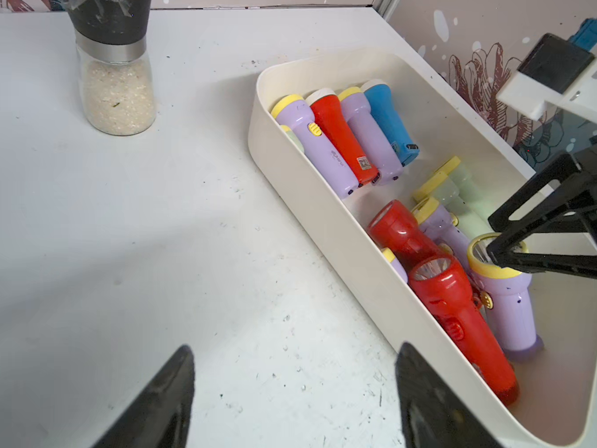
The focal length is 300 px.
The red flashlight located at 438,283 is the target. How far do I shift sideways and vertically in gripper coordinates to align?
4.7 in to the right / 3.6 in down
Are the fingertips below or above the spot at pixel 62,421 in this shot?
above
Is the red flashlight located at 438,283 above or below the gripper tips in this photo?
above
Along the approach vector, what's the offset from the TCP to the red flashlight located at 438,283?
4.9 in
